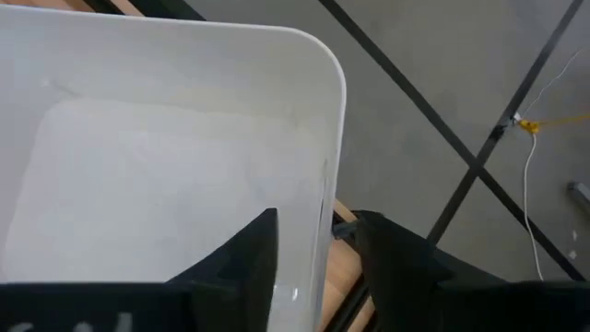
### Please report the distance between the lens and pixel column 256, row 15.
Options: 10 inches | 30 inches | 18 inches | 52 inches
52 inches

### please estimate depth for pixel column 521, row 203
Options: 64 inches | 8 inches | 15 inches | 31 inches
64 inches

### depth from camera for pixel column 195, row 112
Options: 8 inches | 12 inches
8 inches

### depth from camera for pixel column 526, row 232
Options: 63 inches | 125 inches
63 inches

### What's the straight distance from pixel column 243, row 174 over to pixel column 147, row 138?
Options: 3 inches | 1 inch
3 inches

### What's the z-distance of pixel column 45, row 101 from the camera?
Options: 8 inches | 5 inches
8 inches

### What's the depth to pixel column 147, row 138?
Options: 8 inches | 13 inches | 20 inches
8 inches

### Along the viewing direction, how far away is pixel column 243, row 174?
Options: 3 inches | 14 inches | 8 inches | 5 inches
8 inches

